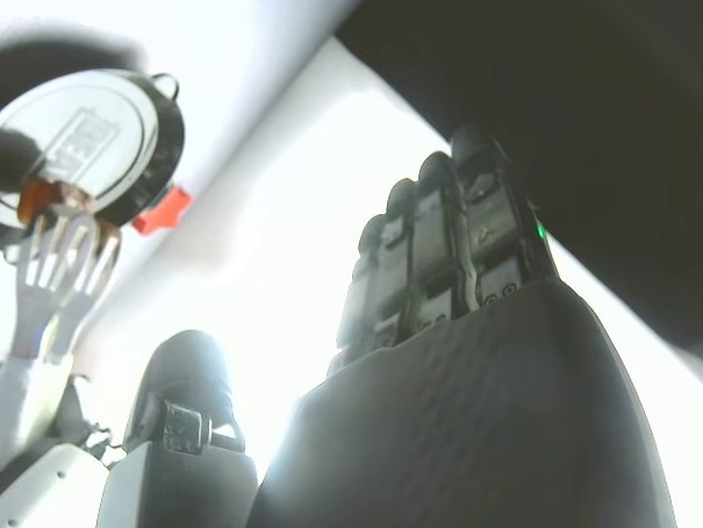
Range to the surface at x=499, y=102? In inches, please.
roughly 18.7 in
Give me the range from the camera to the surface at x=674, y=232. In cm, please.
roughly 44.8 cm
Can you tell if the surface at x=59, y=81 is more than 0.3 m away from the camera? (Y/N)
N
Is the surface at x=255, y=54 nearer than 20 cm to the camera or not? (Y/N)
N
